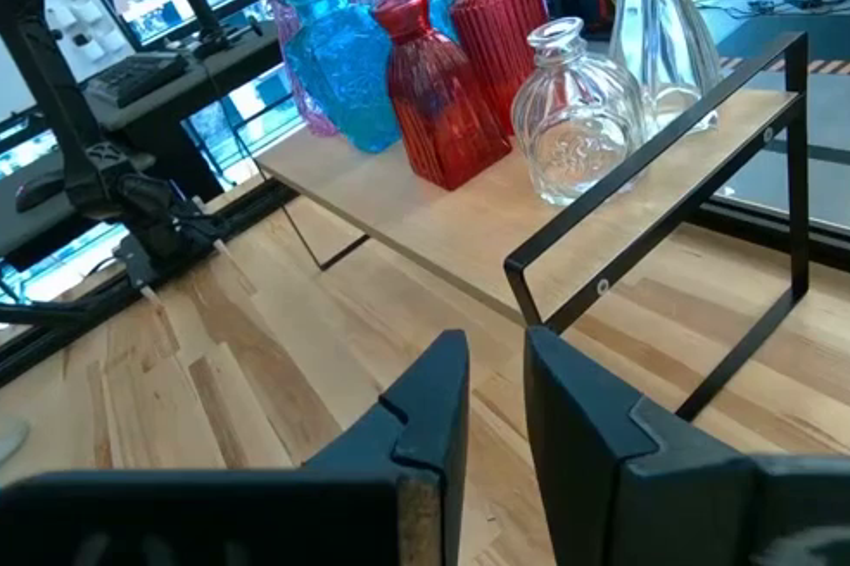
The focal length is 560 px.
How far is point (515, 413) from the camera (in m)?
0.385
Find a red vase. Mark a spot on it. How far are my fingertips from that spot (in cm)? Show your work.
Where the fingertips would meet: at (495, 351), depth ≈ 10.9 cm
Red vase: at (455, 142), depth ≈ 33.9 cm
Forward = object depth - fingertip depth = 33.9 - 10.9 = 23.0 cm
Right of the fingertips ≈ -0.2 cm
Down from the fingertips ≈ -8.8 cm
Straight-line distance = sqrt(forward^2 + right^2 + down^2) = sqrt(23.0^2 + (-0.2)^2 + (-8.8)^2) = 24.6 cm
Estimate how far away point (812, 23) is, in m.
2.438
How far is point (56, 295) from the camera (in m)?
0.822
